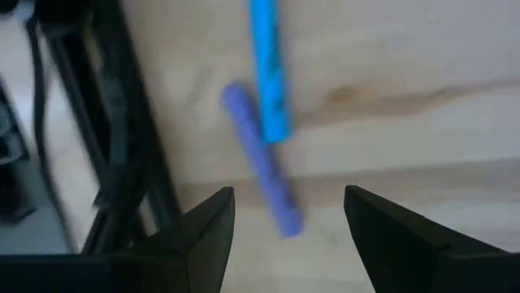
**how much distance between gripper fingers and the blue marker at <270, 69>
Answer in metres. Tell me briefly.**
0.094 m, roughly.

**Relative to the hand, does the purple marker at <262, 163> fall on the left or right? Tell me briefly.**
From what I can see, left.

**Along the approach direction, how far must the gripper still advance to reach the purple marker at <262, 163> in metres? Tell me briefly.**
0.083 m forward.

